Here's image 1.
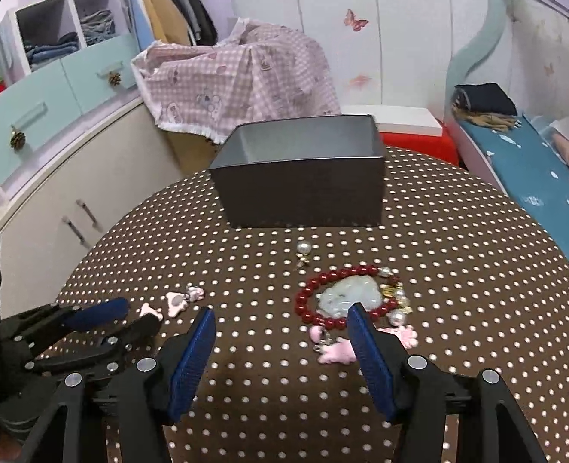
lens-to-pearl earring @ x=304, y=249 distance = 21cm
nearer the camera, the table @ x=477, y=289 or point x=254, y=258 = the table @ x=477, y=289
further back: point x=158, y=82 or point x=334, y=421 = point x=158, y=82
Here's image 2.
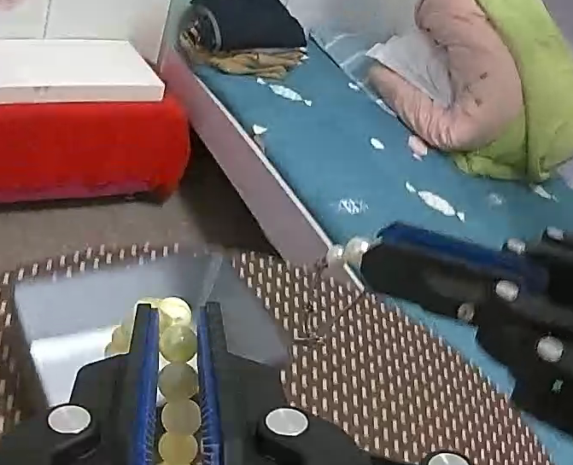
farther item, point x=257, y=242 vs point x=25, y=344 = point x=257, y=242
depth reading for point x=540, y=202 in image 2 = 152cm
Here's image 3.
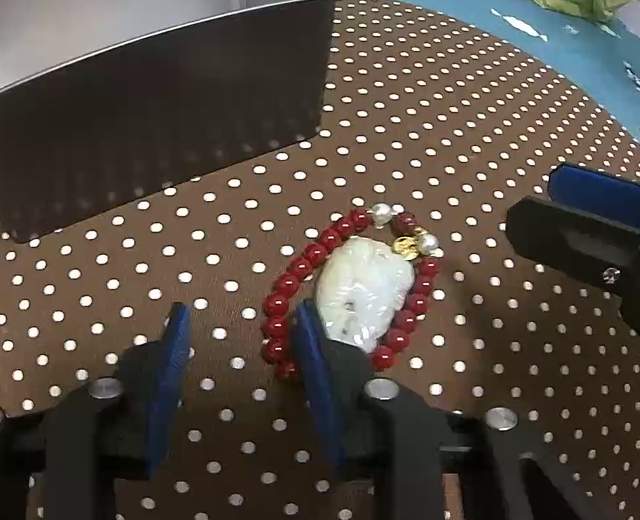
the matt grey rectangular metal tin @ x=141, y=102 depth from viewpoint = 11cm
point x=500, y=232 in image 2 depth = 129cm
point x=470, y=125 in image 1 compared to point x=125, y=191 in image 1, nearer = point x=125, y=191 in image 1
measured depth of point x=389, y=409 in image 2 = 38cm
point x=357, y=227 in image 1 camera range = 23cm
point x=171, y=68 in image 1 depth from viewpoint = 72cm
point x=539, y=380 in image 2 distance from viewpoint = 11cm
